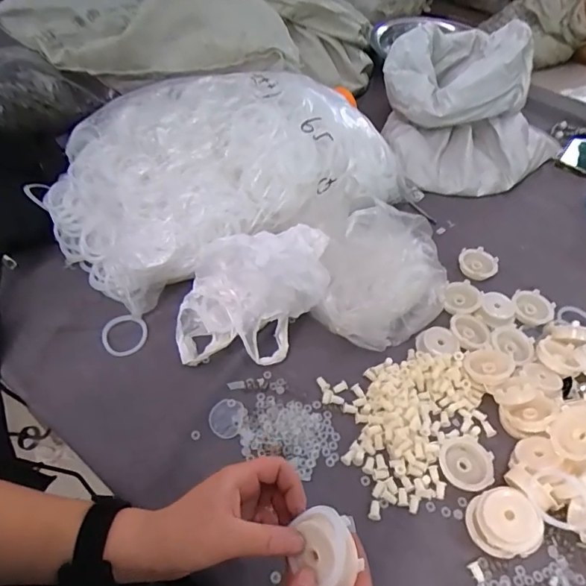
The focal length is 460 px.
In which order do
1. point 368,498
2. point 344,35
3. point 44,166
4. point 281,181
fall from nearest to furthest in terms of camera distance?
point 368,498
point 281,181
point 44,166
point 344,35

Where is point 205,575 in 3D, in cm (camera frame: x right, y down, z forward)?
(-7.9, 25.7, 41.8)

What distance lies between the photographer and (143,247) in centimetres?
55.8

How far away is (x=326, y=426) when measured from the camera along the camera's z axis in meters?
0.50

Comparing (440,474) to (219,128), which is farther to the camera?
(219,128)

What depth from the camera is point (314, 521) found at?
31.9 cm

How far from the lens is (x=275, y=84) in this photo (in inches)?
24.41

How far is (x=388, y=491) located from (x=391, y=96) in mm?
655

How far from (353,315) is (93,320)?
1.041 feet

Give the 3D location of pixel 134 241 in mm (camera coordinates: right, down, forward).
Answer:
(-195, -63, 567)

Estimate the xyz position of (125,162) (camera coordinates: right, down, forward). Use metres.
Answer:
(-0.223, -0.174, 0.614)

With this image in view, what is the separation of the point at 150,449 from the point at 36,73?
64.9cm

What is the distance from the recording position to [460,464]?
482 mm

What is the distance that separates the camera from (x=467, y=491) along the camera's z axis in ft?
1.50

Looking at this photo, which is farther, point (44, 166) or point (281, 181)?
point (44, 166)

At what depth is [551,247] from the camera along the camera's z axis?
0.74 metres

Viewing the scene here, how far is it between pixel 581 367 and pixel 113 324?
0.56 m

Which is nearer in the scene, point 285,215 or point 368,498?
point 368,498

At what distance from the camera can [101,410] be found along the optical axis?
0.50 metres

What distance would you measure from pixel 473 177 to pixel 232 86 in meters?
0.43

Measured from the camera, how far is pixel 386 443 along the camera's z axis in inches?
19.21

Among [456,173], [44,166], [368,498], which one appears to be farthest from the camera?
[456,173]

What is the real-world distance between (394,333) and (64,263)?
447mm
